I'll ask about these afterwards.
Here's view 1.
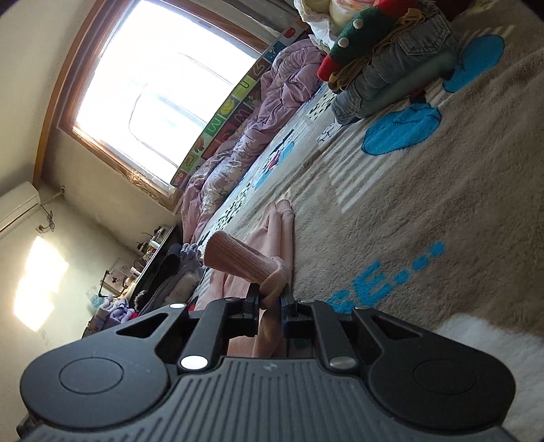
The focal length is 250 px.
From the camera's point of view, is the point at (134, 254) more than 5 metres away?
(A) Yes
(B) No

(B) No

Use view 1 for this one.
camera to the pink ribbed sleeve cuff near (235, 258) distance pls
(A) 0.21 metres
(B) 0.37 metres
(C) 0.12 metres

(C) 0.12 metres

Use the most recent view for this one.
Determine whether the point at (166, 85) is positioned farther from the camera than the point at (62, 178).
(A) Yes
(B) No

(B) No

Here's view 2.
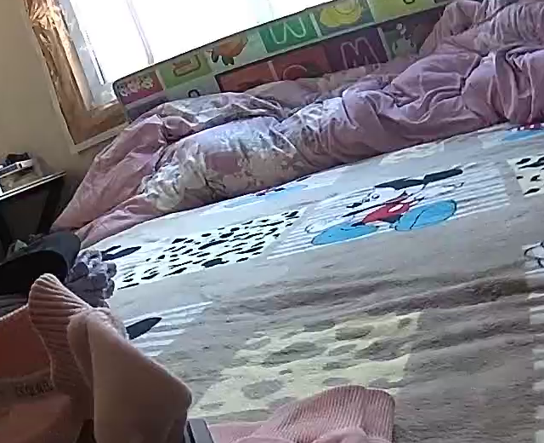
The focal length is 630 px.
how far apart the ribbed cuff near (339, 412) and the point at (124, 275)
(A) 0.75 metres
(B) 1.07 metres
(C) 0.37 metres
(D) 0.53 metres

(A) 0.75 metres

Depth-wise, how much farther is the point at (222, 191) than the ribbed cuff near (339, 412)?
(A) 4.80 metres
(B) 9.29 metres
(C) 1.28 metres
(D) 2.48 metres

(C) 1.28 metres

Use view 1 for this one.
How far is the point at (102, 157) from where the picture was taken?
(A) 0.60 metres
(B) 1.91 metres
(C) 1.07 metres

(B) 1.91 metres

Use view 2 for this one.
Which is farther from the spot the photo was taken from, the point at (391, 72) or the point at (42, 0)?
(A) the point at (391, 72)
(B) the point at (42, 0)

(B) the point at (42, 0)

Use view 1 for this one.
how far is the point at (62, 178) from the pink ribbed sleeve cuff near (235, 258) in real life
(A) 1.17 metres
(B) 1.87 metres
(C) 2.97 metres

(C) 2.97 metres

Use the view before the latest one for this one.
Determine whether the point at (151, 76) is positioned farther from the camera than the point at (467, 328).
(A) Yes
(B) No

(A) Yes

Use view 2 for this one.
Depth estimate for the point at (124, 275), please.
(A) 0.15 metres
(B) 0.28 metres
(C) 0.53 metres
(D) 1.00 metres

(D) 1.00 metres

